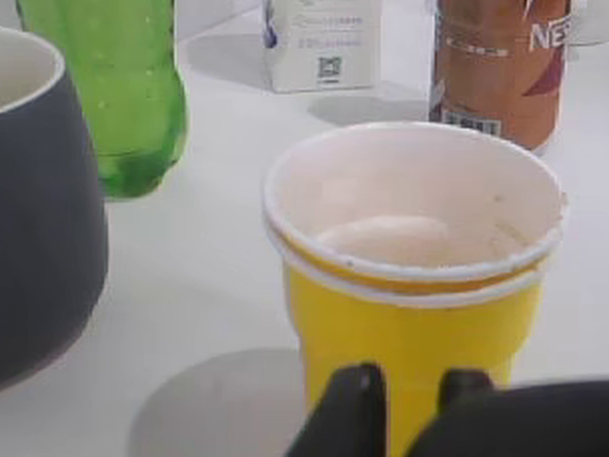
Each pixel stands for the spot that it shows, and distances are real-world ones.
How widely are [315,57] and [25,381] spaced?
0.233 meters

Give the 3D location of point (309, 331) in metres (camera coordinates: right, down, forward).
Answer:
(0.001, 0.024, 0.228)

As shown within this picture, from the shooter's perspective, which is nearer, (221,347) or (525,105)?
(221,347)

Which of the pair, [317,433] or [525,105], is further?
[525,105]

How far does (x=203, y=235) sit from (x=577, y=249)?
139mm

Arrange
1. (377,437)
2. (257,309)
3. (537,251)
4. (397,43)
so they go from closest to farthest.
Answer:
1. (377,437)
2. (537,251)
3. (257,309)
4. (397,43)

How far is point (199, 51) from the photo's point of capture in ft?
1.739

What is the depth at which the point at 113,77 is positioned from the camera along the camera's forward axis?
37.6 cm

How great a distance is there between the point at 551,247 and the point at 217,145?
24.3cm

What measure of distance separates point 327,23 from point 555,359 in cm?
22.2

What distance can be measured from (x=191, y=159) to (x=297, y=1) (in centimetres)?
9.7

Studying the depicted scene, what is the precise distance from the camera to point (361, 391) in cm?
10.9

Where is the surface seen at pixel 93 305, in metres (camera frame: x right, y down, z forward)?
(-0.065, 0.024, 0.315)

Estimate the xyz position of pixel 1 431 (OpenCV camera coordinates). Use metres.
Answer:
(-0.082, 0.055, 0.282)

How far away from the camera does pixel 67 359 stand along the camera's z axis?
12.12 inches

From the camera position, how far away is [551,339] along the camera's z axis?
12.40 inches

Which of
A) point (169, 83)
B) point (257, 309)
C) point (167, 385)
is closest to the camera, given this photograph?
point (167, 385)

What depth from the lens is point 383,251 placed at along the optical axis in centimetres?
25.4

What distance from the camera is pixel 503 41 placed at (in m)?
0.380

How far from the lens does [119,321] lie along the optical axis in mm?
325

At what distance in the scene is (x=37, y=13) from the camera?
0.366 metres

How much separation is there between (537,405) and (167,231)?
1.007ft

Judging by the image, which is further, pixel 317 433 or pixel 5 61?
pixel 5 61
